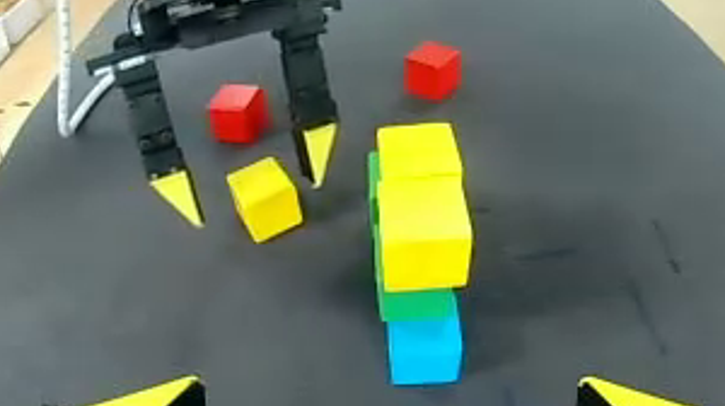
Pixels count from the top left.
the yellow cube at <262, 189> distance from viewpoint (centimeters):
26.8
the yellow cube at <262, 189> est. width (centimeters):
3.4
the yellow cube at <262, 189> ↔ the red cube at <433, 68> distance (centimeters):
15.7
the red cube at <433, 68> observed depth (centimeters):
35.5
